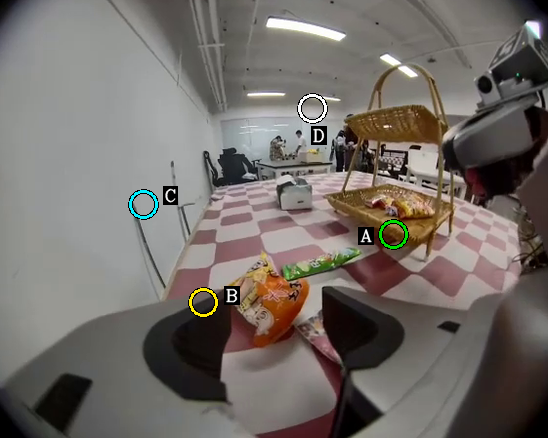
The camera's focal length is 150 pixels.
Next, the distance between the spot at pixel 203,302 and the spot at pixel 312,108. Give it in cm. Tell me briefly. About 613.7 centimeters apart.
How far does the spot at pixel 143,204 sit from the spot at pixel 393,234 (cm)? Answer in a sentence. I'd say 128.1 centimeters.
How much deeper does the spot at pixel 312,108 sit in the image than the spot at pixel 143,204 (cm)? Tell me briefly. 364.1 centimeters farther.
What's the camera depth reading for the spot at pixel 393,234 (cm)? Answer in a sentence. It's roughly 18.0 centimeters from the lens.
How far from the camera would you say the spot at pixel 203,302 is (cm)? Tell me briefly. Estimated at 5.0 centimeters.
